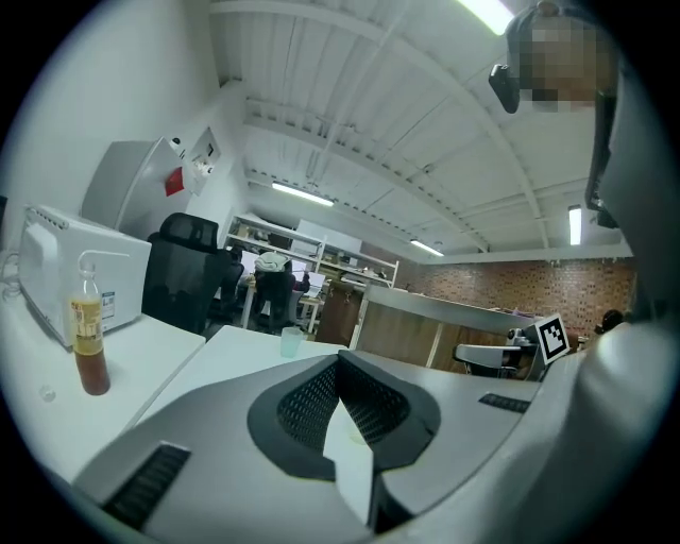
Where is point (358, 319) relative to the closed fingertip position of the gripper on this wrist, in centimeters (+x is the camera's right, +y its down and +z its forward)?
(9.2, 19.3, 67.7)

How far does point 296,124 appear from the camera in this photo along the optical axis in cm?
168.2

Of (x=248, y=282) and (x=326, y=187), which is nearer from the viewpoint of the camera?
(x=248, y=282)

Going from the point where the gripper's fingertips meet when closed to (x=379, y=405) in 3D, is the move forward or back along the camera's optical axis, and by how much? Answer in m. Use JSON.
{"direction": "back", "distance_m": 0.047}

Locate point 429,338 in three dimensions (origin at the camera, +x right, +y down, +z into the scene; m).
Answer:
(0.365, 0.273, 0.566)

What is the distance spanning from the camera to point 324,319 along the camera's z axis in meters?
0.956

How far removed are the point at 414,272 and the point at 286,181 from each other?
4.500 m

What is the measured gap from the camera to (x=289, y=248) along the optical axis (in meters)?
4.672

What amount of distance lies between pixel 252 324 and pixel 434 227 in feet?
13.281

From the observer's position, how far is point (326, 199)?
2.775 metres

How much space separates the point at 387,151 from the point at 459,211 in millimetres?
1841

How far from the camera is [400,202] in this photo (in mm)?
2919

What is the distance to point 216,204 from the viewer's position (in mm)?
2103

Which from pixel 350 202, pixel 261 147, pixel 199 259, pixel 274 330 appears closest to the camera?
pixel 199 259

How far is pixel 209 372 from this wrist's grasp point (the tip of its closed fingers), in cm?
44.7

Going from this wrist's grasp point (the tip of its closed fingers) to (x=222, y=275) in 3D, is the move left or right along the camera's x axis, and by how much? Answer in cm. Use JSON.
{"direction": "left", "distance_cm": 64.3}

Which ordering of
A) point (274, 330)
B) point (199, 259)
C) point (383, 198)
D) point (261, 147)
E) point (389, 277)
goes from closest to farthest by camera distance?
1. point (199, 259)
2. point (274, 330)
3. point (261, 147)
4. point (383, 198)
5. point (389, 277)

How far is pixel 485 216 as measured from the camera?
2.290 m

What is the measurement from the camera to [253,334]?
632 mm

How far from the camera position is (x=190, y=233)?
0.694 metres

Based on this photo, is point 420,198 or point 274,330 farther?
point 420,198

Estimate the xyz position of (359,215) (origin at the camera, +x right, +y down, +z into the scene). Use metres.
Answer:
(0.501, -1.335, 3.719)

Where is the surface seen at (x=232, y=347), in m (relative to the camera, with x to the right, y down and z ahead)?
(-0.370, 0.270, 0.467)

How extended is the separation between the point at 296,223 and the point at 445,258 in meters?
4.399

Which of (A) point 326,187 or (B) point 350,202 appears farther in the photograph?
(B) point 350,202

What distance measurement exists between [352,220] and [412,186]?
199.5 centimetres

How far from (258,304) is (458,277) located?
15.089 feet
